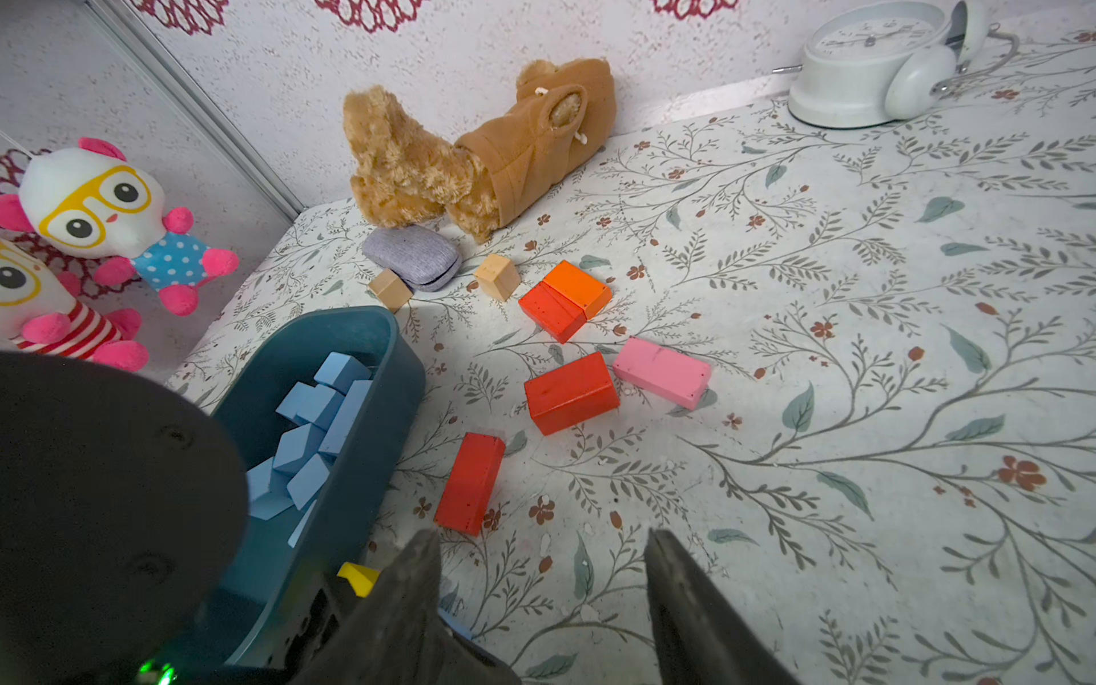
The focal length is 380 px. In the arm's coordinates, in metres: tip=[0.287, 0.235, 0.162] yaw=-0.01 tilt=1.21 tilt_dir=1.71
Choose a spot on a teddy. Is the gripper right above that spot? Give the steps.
Teddy: at (475, 155)
Going straight down, the gripper lands at: (649, 627)
Error right in the picture ≈ -0.095 m
Error up in the picture ≈ 0.350 m
Picture right, in the arm's axes = (cos(yaw), sin(yaw)) = (cos(-0.01), sin(-0.01)) = (1.000, -0.010)
Picture up, in the arm's axes = (-sin(yaw), cos(yaw)) = (0.010, 1.000)
Move = error right · picture right + error up · picture up = -0.095 · (1.000, -0.010) + 0.350 · (0.010, 1.000) = (-0.091, 0.351) m
Goal = tip + move = (0.287, 0.235) + (-0.091, 0.351) = (0.196, 0.586) m
Length of the move = √((-0.091)² + 0.351²) = 0.363 m
Lined up (within 0.02 m)? 0.363 ≥ 0.02, so no
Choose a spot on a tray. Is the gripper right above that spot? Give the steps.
Tray: at (381, 415)
Going straight down, the gripper lands at: (649, 627)
Error right in the picture ≈ -0.163 m
Error up in the picture ≈ 0.116 m
Picture right, in the arm's axes = (cos(yaw), sin(yaw)) = (cos(-0.01), sin(-0.01)) = (1.000, -0.010)
Picture up, in the arm's axes = (-sin(yaw), cos(yaw)) = (0.010, 1.000)
Move = error right · picture right + error up · picture up = -0.163 · (1.000, -0.010) + 0.116 · (0.010, 1.000) = (-0.162, 0.118) m
Goal = tip + move = (0.287, 0.235) + (-0.162, 0.118) = (0.125, 0.353) m
Length of the move = √((-0.162)² + 0.118²) = 0.200 m
Lined up (within 0.02 m)? 0.200 ≥ 0.02, so no
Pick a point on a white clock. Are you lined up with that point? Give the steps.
White clock: at (877, 64)
Going straight down, the gripper lands at: (649, 627)
Error right in the picture ≈ 0.258 m
Error up in the picture ≈ 0.350 m
Picture right, in the arm's axes = (cos(yaw), sin(yaw)) = (cos(-0.01), sin(-0.01)) = (1.000, -0.010)
Picture up, in the arm's axes = (-sin(yaw), cos(yaw)) = (0.010, 1.000)
Move = error right · picture right + error up · picture up = 0.258 · (1.000, -0.010) + 0.350 · (0.010, 1.000) = (0.262, 0.347) m
Goal = tip + move = (0.287, 0.235) + (0.262, 0.347) = (0.549, 0.582) m
Length of the move = √(0.262² + 0.347²) = 0.435 m
Lined up (within 0.02 m)? 0.435 ≥ 0.02, so no
